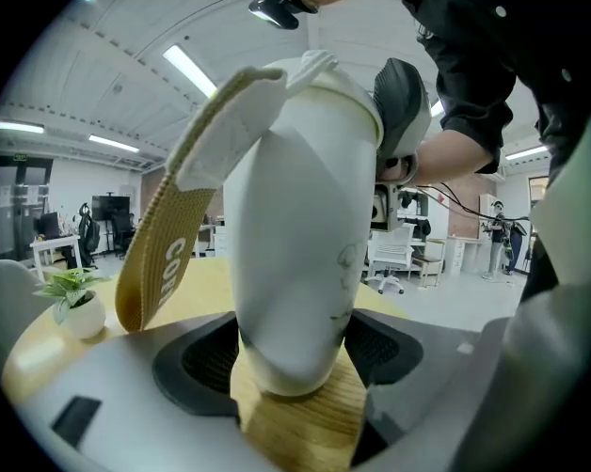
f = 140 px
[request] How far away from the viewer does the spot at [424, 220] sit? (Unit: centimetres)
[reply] 192.2 cm
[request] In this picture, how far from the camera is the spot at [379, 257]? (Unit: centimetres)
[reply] 167.0 cm
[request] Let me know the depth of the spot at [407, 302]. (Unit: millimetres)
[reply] 1382 mm
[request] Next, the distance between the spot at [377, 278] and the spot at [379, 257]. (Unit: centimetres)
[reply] 44.7 cm
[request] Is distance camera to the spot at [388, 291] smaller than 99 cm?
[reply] No
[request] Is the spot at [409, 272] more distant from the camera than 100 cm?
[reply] Yes
